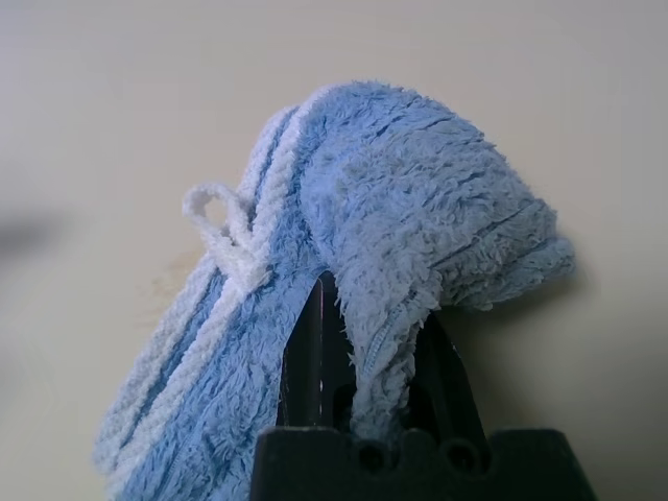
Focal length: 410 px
the cloth near (396, 229) distance from viewpoint	0.098 meters
pixel (502, 435) distance from viewpoint	0.063 meters
pixel (115, 332) distance from viewpoint	0.185 meters
pixel (319, 363) distance from viewpoint	0.082 meters
pixel (185, 432) distance from viewpoint	0.108 meters
pixel (76, 34) distance from viewpoint	0.401 meters
depth to pixel (371, 215)	0.103 meters
